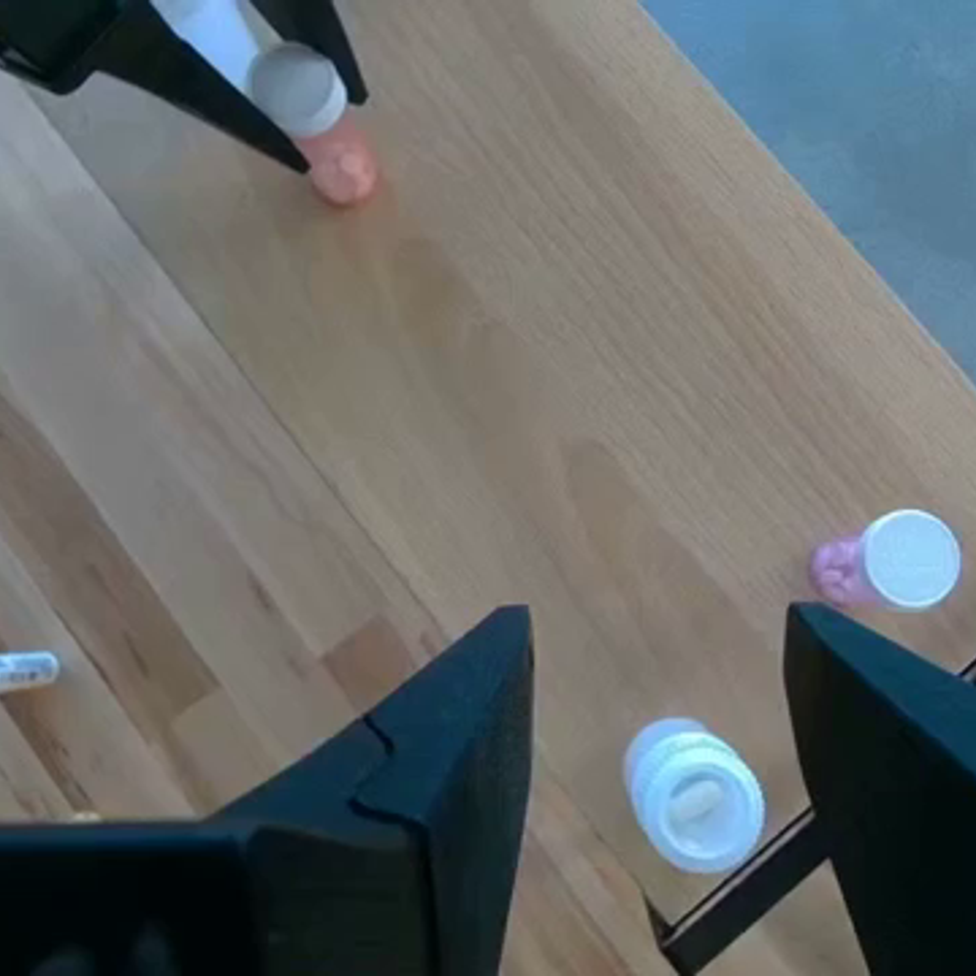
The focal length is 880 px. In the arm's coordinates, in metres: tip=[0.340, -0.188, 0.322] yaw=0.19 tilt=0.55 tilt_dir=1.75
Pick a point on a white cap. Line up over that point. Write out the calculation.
White cap: at (898, 559)
Going straight down, the gripper lands at: (620, 654)
Offset right in the image ≈ 0.073 m
Offset up in the image ≈ 0.025 m
Image right, in the arm's axes = (cos(yaw), sin(yaw)) = (cos(0.19), sin(0.19)) = (0.982, 0.189)
Image up, in the arm's axes = (-sin(yaw), cos(yaw)) = (-0.189, 0.982)
Move = offset right × image right + offset up × image up = 0.073 × (0.982, 0.189) + 0.025 × (-0.189, 0.982) = (0.067, 0.038) m
Goal = tip + move = (0.340, -0.188) + (0.067, 0.038) = (0.407, -0.150) m
Length of the move = √(0.067² + 0.038²) = 0.077 m
Lined up to begin with (within 0.02 m)? 0.077 ≥ 0.02, so no
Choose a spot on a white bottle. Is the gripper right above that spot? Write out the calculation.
White bottle: at (687, 790)
Going straight down, the gripper lands at: (620, 654)
Offset right in the image ≈ 0.016 m
Offset up in the image ≈ -0.036 m
Image right, in the arm's axes = (cos(yaw), sin(yaw)) = (cos(0.19), sin(0.19)) = (0.982, 0.189)
Image up, in the arm's axes = (-sin(yaw), cos(yaw)) = (-0.189, 0.982)
Move = offset right × image right + offset up × image up = 0.016 × (0.982, 0.189) + (-0.036) × (-0.189, 0.982) = (0.023, -0.032) m
Goal = tip + move = (0.340, -0.188) + (0.023, -0.032) = (0.363, -0.220) m
Length of the move = √(0.023² + (-0.032)²) = 0.039 m
Lined up (within 0.02 m)? 0.039 ≥ 0.02, so no
